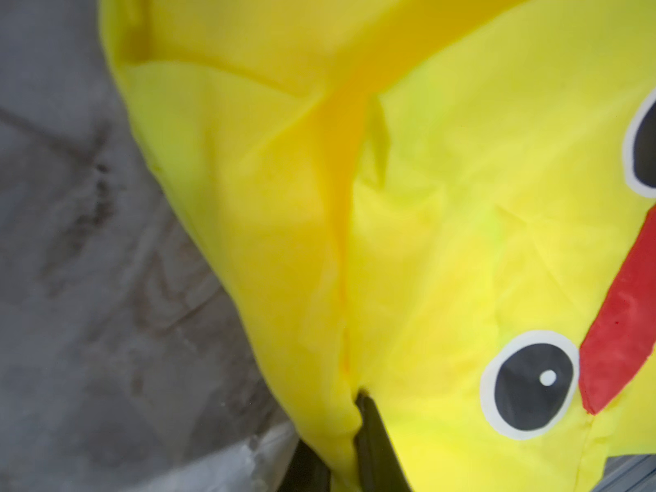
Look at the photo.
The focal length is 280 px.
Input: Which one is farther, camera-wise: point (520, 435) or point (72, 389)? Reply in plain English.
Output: As for point (520, 435) and point (72, 389), the farther away is point (520, 435).
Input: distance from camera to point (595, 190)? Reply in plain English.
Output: The estimated depth of point (595, 190) from the camera is 0.095 metres.
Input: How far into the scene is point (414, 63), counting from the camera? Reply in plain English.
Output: Point (414, 63) lies at roughly 0.065 metres from the camera.
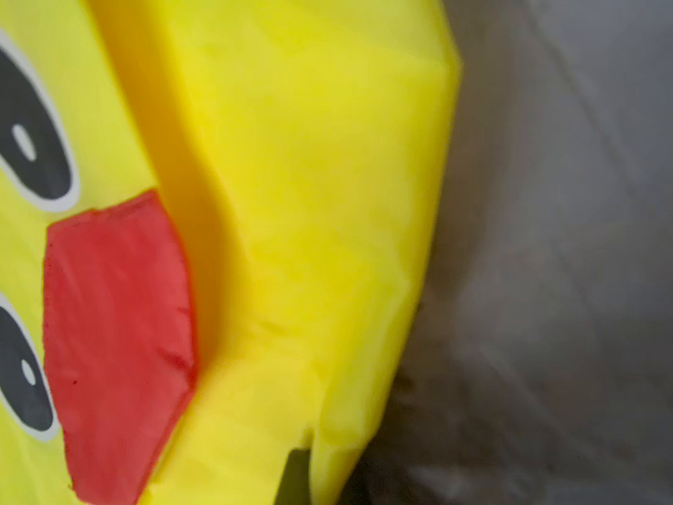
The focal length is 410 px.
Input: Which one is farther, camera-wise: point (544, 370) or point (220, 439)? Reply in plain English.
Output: As for point (544, 370) and point (220, 439), the farther away is point (220, 439).
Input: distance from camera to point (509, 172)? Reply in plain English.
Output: The estimated depth of point (509, 172) from the camera is 0.063 metres.
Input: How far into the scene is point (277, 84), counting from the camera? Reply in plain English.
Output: Point (277, 84) lies at roughly 0.063 metres from the camera.
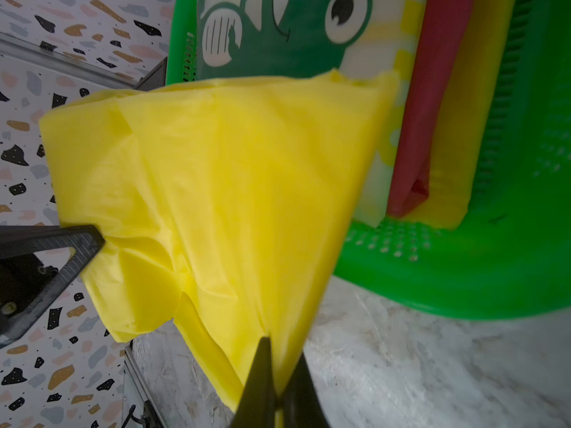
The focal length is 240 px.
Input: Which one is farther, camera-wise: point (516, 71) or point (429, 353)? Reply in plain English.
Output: As for point (516, 71) and point (429, 353), the farther away is point (429, 353).
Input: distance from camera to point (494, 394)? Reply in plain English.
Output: The estimated depth of point (494, 394) from the camera is 0.164 metres.
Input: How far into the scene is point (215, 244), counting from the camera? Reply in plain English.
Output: Point (215, 244) lies at roughly 0.124 metres from the camera.
